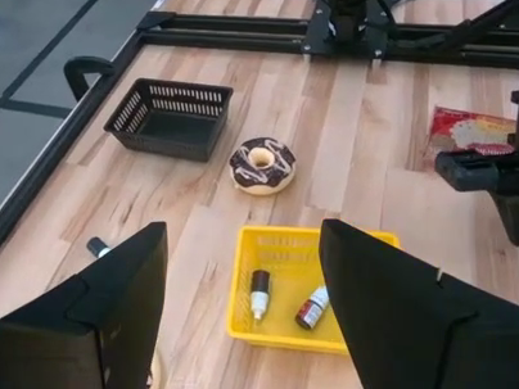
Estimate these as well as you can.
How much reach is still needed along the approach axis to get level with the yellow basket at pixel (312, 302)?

That'd be 24.1 centimetres.

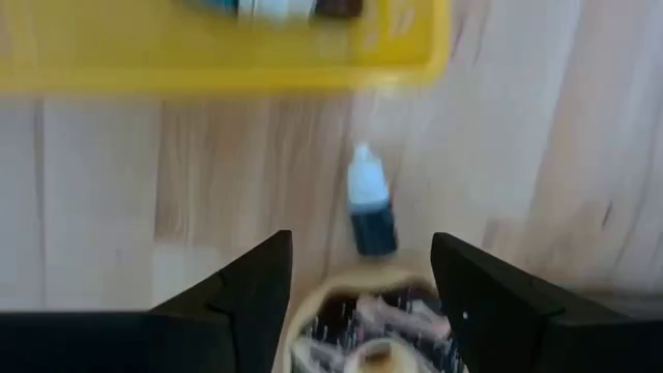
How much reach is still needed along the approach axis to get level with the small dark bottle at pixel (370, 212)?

That'd be 4.3 centimetres.

